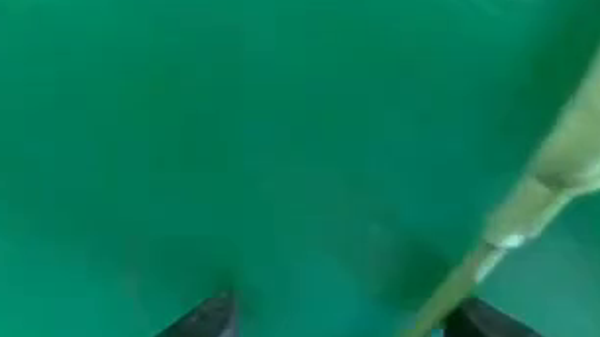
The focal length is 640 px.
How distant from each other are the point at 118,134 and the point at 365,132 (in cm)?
4.1

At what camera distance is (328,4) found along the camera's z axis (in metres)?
0.095

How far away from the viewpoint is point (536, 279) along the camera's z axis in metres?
0.117

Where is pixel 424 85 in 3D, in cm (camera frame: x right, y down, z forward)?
(1.9, -1.3, 10.0)

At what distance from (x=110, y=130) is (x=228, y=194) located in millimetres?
23

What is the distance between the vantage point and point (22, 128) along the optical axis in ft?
0.349

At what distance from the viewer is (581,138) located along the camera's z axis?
100 mm

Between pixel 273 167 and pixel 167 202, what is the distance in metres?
0.020

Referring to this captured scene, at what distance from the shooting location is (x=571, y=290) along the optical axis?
11.8cm

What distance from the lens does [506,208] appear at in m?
0.109

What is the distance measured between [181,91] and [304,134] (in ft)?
0.069

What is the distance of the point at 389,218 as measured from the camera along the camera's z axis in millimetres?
112

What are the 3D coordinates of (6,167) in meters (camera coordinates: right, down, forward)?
(-0.052, 0.000, 0.110)

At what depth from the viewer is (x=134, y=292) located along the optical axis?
4.81 inches

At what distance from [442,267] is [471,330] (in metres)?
0.027

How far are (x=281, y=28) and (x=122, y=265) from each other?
0.181 feet

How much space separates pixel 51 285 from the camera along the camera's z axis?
0.122m

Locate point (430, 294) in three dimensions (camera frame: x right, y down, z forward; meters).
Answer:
(0.025, 0.024, 0.119)
